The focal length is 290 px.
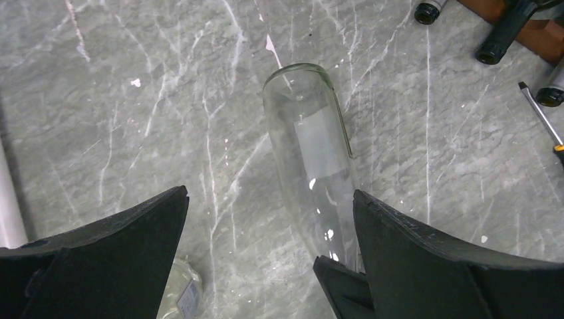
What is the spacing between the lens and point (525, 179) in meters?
0.388

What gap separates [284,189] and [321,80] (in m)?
0.148

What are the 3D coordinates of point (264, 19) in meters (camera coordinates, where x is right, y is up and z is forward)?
(-0.022, 0.185, 0.373)

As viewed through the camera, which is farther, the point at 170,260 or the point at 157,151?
the point at 157,151

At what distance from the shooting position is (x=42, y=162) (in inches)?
14.08

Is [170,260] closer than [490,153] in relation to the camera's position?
Yes

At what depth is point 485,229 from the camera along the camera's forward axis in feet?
1.263

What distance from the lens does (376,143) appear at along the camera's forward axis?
37.9 centimetres

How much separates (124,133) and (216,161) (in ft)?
0.399

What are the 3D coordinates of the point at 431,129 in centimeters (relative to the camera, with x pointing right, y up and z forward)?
(20.1, 4.3, 38.2)

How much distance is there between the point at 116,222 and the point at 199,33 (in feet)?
1.099

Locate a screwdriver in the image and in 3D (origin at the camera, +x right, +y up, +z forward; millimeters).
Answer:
[541, 116], at (354, 61, 386)

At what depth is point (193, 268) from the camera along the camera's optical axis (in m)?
0.366

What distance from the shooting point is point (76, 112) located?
360mm

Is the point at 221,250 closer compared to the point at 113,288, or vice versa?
the point at 113,288

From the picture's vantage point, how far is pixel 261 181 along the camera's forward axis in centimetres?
37.1

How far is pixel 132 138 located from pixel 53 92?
11.5 cm

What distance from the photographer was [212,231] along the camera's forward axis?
1.206 feet
